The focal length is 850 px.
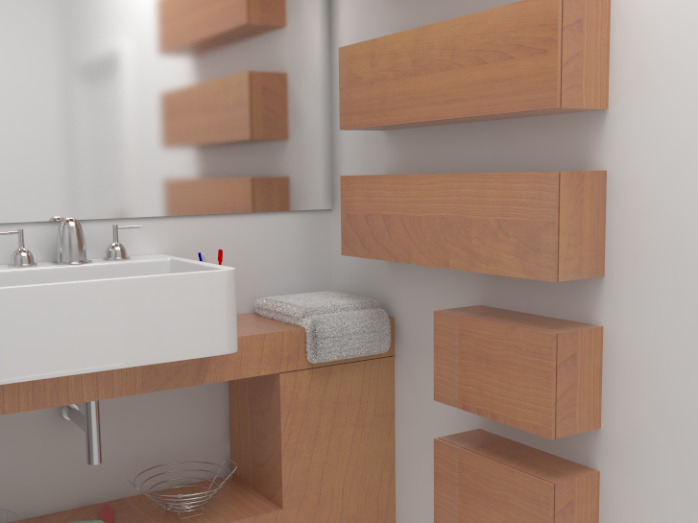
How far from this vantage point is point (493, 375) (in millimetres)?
2103

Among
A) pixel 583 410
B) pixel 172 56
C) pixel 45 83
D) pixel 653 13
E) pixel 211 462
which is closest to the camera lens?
pixel 653 13

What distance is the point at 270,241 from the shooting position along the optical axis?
2.84 m

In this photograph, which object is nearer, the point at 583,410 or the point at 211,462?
the point at 583,410

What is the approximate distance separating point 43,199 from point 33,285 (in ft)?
1.93

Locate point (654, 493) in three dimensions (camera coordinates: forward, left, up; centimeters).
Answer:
(193, -68, -52)

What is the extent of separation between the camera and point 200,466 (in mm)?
2756

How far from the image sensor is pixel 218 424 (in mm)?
2781

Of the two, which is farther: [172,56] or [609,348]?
[172,56]

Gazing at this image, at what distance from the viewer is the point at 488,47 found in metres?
2.04

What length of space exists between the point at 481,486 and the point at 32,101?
161cm

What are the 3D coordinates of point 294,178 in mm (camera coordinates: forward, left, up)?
(2861, 185, 280)

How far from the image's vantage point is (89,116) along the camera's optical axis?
8.08ft

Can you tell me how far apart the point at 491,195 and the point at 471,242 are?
0.44 ft

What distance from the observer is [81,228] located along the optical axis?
93.8 inches

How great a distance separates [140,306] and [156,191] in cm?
66

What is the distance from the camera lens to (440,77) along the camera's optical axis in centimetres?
219

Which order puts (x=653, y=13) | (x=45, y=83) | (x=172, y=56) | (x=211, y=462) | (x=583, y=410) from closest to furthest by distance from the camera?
(x=653, y=13) < (x=583, y=410) < (x=45, y=83) < (x=172, y=56) < (x=211, y=462)

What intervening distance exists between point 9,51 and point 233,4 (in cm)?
72

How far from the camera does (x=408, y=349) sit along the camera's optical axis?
265 cm

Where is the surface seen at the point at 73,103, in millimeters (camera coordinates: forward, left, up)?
(2432, 798, 459)

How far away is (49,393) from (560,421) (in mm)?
1247
